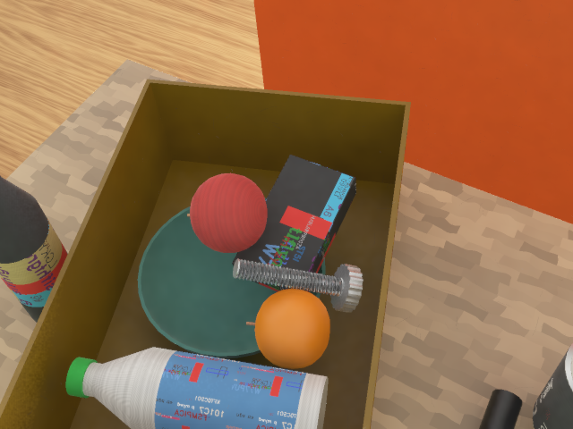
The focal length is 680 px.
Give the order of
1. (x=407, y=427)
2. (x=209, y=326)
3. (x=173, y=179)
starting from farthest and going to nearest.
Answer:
(x=173, y=179)
(x=209, y=326)
(x=407, y=427)

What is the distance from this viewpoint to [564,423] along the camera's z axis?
507 mm

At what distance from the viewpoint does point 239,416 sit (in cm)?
48.2

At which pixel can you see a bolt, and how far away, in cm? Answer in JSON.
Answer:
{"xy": [337, 285], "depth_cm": 54.5}

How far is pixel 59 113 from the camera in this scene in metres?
1.702

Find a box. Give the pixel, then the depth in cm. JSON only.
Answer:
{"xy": [302, 217], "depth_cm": 60.2}

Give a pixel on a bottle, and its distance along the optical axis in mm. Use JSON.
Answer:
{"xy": [4, 221], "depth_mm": 532}

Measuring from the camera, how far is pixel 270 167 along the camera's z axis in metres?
0.745

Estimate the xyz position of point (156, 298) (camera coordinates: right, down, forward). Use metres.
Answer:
(-0.121, 0.078, 0.628)

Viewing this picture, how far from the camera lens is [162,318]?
61.4 cm

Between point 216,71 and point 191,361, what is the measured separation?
134.5 cm

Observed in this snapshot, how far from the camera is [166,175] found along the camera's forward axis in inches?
29.69

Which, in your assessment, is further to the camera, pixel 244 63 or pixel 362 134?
pixel 244 63

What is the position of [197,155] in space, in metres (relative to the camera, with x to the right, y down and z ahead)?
(-0.099, -0.065, 0.753)

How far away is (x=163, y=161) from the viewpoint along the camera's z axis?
2.421 feet

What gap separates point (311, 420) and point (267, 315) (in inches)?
3.47

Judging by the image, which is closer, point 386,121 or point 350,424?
point 350,424

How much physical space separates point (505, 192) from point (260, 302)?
0.663m

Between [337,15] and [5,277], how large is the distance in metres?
0.685

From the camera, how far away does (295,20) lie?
1.118 meters
